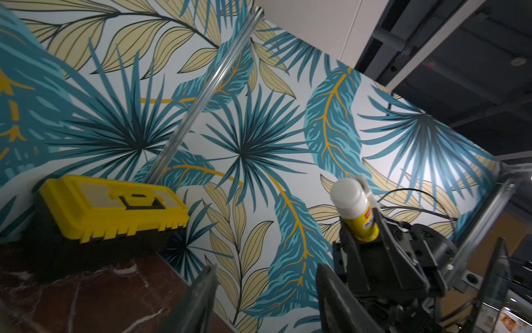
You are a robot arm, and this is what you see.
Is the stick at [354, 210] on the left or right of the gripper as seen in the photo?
I'd say right.
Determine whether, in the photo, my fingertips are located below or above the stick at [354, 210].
In the photo, the fingertips are below the stick at [354, 210].
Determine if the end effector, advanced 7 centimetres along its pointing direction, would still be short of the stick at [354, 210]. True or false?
False.
